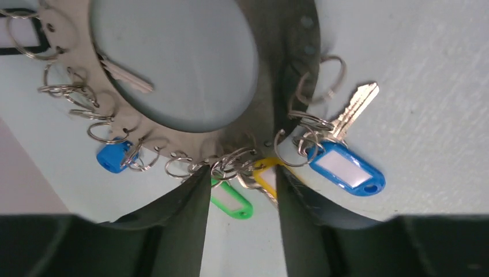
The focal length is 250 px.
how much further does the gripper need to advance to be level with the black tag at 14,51 approximately 5 cm
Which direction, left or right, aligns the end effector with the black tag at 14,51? left
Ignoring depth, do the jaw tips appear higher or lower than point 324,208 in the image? higher
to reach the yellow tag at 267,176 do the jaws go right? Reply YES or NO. YES
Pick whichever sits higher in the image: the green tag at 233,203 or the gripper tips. the gripper tips
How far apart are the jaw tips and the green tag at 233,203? approximately 5 cm
